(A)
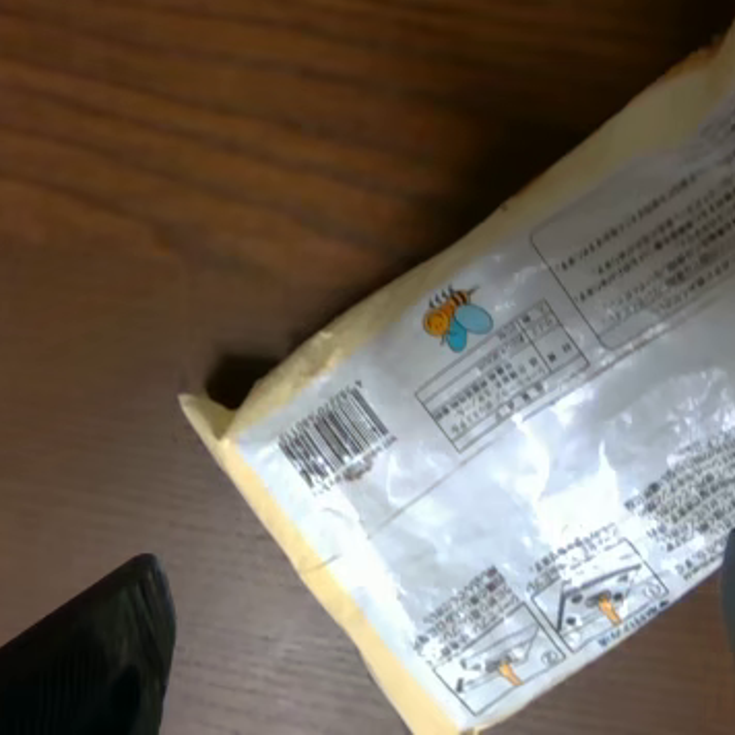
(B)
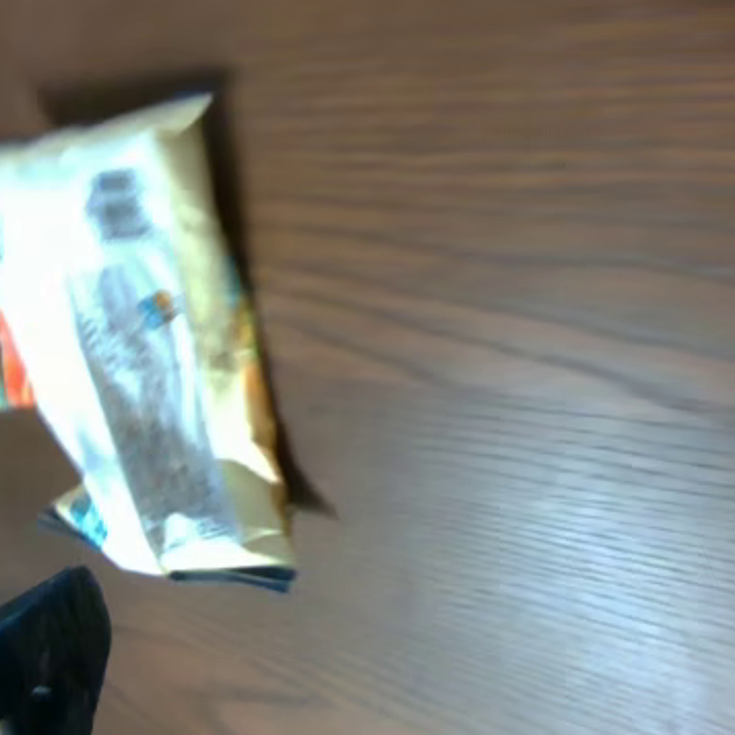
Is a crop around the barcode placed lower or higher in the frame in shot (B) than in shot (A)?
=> higher
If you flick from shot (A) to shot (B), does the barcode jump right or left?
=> left
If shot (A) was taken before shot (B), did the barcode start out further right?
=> yes
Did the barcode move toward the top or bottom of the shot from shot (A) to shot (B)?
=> top
